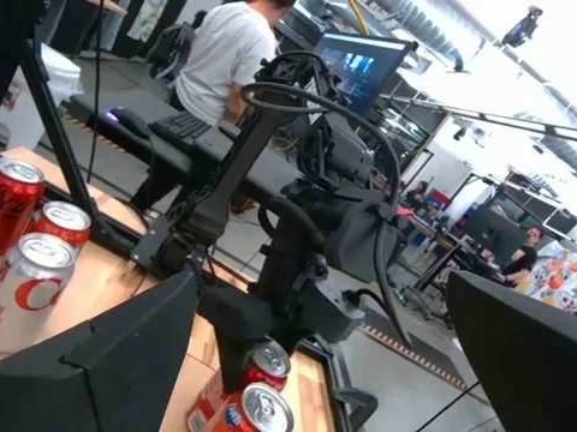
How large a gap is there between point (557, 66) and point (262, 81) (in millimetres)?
4599

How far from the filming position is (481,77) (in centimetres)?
455.3

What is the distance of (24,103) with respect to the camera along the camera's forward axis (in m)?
2.061

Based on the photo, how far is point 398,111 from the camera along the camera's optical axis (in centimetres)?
521.2

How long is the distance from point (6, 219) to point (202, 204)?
261mm

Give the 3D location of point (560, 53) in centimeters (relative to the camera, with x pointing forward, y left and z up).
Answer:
(382.5, -270.9, 161.9)

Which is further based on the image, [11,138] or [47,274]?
[11,138]

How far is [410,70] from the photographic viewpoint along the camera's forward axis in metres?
5.031

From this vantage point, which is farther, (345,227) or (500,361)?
(345,227)

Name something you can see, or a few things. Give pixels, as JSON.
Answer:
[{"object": "person", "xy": [227, 60]}]

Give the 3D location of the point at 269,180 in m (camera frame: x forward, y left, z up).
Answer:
(1.185, 0.056, 0.108)

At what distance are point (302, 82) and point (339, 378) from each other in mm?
544

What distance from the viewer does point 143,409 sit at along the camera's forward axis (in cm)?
7.7

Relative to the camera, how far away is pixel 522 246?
414.3 cm

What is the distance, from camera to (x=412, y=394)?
9.096 feet

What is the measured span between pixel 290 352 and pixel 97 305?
29.5 centimetres

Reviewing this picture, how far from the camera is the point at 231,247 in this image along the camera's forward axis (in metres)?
2.904

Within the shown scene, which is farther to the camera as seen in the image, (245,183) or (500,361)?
(245,183)
